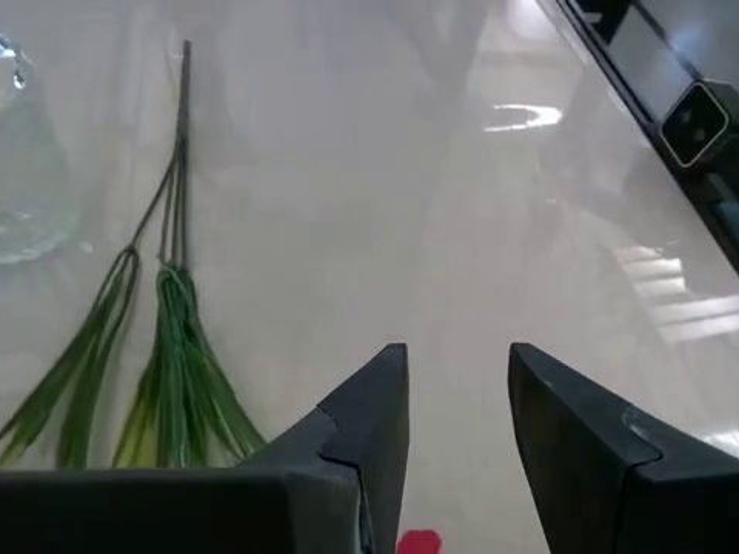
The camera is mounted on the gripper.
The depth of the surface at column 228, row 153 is 12 in.
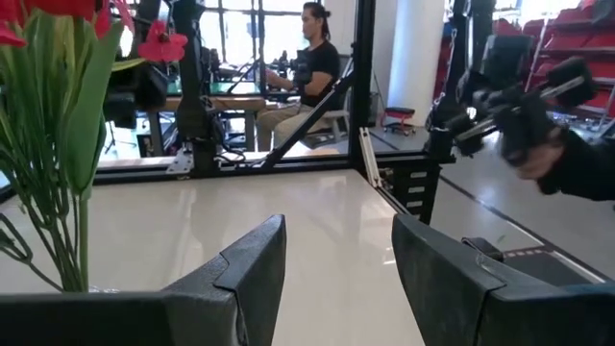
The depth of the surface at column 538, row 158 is 14 in.
